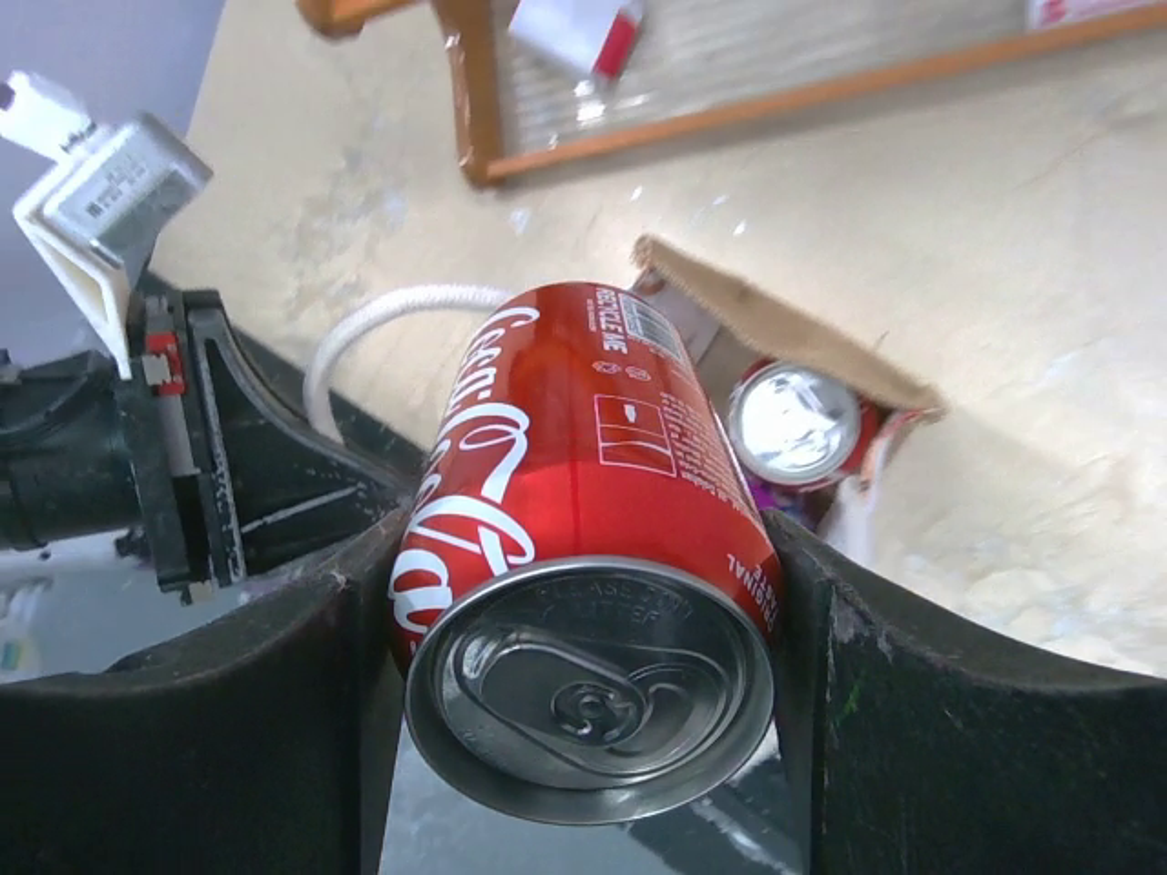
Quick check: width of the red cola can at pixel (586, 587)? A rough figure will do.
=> 6 cm.
